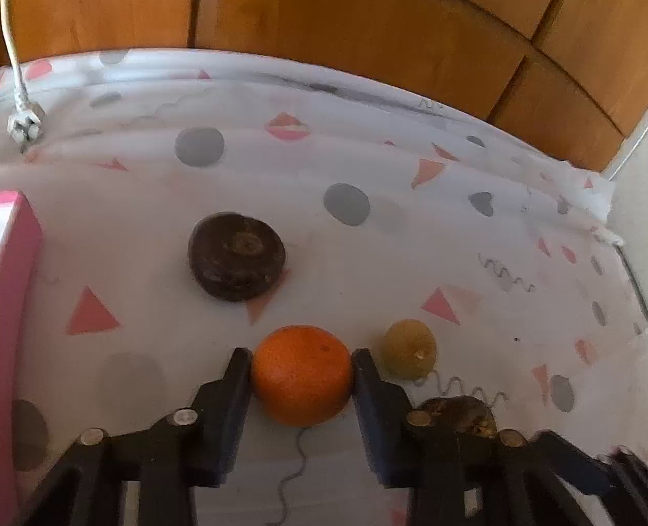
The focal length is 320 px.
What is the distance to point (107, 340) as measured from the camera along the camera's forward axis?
0.11 m

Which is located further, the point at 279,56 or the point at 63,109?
the point at 279,56

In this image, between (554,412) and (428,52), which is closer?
(554,412)

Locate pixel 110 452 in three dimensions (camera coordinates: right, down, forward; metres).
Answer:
(-0.055, 0.050, 0.058)

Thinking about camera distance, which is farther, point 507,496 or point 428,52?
point 428,52

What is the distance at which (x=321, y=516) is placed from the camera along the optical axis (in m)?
0.09

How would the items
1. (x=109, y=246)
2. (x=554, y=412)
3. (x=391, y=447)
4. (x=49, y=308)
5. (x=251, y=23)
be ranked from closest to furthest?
(x=391, y=447), (x=49, y=308), (x=109, y=246), (x=554, y=412), (x=251, y=23)

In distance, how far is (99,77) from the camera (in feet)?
0.68

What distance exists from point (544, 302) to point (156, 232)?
0.28 m

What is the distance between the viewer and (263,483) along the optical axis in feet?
0.31

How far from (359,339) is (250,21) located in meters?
0.30

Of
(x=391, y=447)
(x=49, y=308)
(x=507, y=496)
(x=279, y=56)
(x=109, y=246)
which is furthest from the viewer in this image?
(x=279, y=56)

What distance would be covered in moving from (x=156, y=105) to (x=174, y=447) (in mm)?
247

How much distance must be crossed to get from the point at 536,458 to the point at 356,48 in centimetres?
35.7

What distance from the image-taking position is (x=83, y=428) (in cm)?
8.2

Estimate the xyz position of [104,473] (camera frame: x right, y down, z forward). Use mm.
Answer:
(-51, 50, 49)

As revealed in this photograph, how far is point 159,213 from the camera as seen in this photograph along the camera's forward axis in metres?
0.15

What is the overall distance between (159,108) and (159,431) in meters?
0.24

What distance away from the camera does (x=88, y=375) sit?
95mm

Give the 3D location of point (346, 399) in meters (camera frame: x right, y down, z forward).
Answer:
(0.009, 0.048, 0.105)

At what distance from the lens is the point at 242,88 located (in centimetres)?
24.5

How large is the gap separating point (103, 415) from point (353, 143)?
20.7 centimetres

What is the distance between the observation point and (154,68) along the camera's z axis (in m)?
0.23
